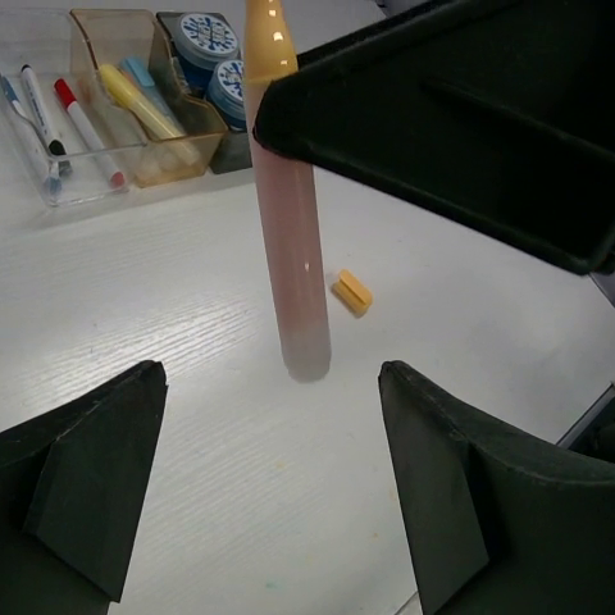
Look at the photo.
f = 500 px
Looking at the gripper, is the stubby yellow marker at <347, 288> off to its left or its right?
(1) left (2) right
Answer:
(2)
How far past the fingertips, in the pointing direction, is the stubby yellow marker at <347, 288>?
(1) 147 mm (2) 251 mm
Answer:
(2)
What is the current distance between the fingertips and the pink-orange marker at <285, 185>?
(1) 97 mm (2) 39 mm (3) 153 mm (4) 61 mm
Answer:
(4)
